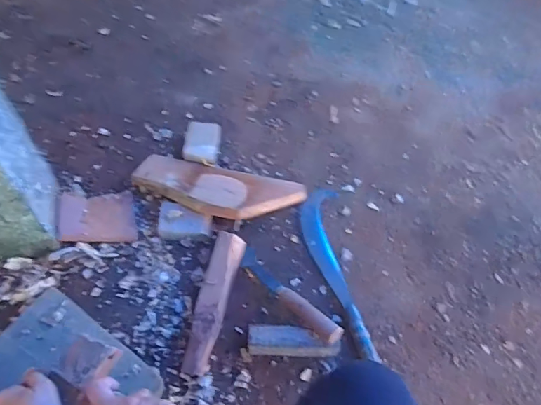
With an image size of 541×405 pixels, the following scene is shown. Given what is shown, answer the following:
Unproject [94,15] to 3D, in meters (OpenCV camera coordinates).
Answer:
(-0.503, -0.532, 1.290)

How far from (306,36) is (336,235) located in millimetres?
665

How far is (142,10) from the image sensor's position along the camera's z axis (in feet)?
4.315

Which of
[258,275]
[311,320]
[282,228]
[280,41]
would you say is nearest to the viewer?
[311,320]

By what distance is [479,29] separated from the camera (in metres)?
1.385

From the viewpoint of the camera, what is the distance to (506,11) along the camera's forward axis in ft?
4.836

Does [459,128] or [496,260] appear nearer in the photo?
[496,260]

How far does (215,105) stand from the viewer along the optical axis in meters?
1.138

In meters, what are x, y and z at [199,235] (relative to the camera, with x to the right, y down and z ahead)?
(-0.145, 0.069, 0.913)

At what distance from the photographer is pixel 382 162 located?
107.0 cm

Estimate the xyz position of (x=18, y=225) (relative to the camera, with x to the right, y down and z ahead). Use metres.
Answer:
(-0.428, 0.039, 0.757)

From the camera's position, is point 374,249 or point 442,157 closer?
point 374,249

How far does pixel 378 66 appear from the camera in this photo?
127.3 cm

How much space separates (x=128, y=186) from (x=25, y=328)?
383mm

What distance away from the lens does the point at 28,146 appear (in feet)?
2.477

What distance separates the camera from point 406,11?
1415 mm

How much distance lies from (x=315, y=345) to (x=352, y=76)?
766mm

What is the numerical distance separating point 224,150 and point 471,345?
2.151ft

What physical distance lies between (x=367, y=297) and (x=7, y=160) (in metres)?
0.663

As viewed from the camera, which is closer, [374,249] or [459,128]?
[374,249]

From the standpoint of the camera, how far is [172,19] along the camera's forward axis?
1298 mm

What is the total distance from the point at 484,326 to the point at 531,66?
84.4 cm

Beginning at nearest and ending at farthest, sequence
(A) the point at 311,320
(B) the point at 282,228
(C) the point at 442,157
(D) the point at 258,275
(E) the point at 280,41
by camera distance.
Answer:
(A) the point at 311,320
(D) the point at 258,275
(B) the point at 282,228
(C) the point at 442,157
(E) the point at 280,41
